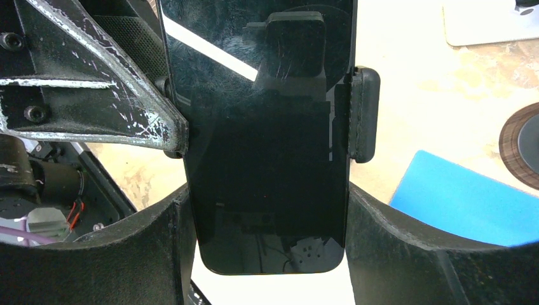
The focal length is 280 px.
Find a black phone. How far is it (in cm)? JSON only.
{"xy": [260, 54], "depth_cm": 10.4}
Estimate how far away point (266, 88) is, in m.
0.108
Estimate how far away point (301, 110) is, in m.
0.111
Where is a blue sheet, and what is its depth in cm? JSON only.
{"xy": [448, 196], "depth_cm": 29.1}
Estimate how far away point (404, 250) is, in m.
0.074
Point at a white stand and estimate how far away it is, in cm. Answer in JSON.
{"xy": [484, 21], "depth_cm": 30.3}
